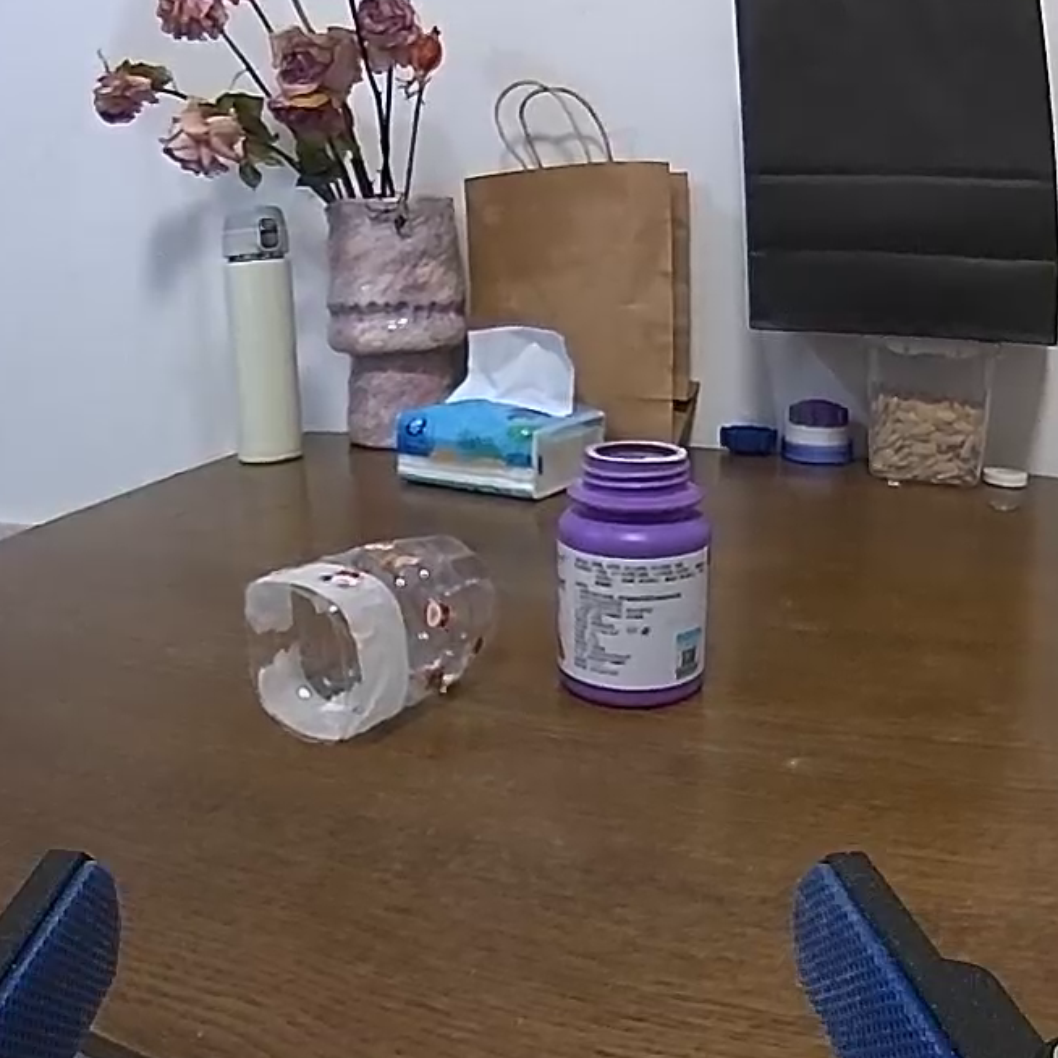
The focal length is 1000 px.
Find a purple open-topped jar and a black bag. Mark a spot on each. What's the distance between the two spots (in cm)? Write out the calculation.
Purple open-topped jar: pixel (630, 578), depth ≈ 37.4 cm
Black bag: pixel (898, 133), depth ≈ 64.0 cm
Gap across the image ≈ 42.9 cm
Depth gap = 64.0 - 37.4 = 26.6 cm
Straight-line distance = √(gap across the image² + depth gap²) = √(42.9² + 26.6²) = 50.5 cm
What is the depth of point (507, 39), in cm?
85.8
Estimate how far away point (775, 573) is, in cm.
55.1
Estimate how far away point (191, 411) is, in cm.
115.8
